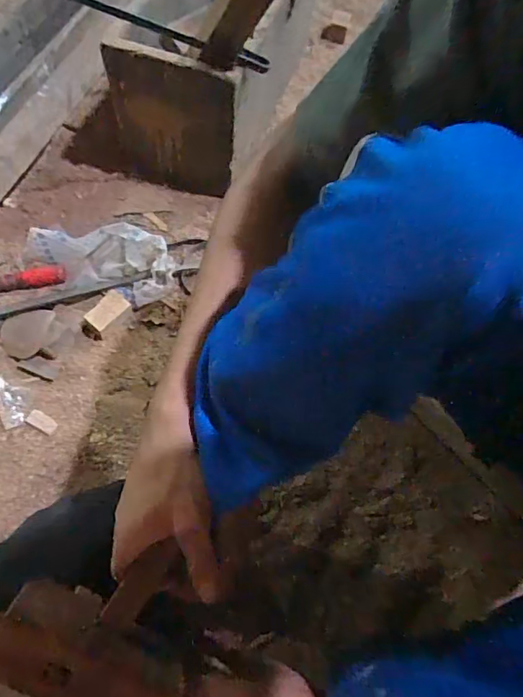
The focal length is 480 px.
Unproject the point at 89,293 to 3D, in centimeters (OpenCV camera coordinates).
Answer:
(-24.5, -7.8, 68.0)

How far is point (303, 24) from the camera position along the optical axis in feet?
3.28

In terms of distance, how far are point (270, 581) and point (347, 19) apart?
1.12 metres

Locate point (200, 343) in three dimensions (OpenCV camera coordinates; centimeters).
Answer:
(-4.4, -0.4, 34.2)

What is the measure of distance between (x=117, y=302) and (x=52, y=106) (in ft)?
1.42

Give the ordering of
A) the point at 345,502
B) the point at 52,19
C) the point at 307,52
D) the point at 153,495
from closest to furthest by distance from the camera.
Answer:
the point at 153,495 → the point at 345,502 → the point at 52,19 → the point at 307,52

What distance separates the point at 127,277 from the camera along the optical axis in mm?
686

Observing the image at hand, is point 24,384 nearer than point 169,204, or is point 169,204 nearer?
point 24,384

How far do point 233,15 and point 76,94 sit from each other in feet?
1.46

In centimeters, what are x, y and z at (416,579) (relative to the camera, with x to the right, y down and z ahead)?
(18.0, 26.8, 55.5)

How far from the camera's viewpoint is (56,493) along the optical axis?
1.848 ft

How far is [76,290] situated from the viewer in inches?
26.55

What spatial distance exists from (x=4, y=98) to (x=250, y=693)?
87.1 cm

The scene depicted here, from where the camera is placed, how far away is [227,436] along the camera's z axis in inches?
12.93

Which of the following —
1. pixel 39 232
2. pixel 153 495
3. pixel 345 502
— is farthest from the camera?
pixel 39 232

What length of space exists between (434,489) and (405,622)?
6.15 inches

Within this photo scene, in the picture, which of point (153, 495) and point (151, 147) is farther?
point (151, 147)

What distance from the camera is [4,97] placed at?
0.76m

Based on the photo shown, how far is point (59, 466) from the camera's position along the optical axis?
22.89 inches

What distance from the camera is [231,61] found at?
0.61 meters

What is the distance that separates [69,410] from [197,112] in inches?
17.42

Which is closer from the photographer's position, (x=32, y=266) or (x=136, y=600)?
(x=136, y=600)

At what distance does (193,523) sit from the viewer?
313mm
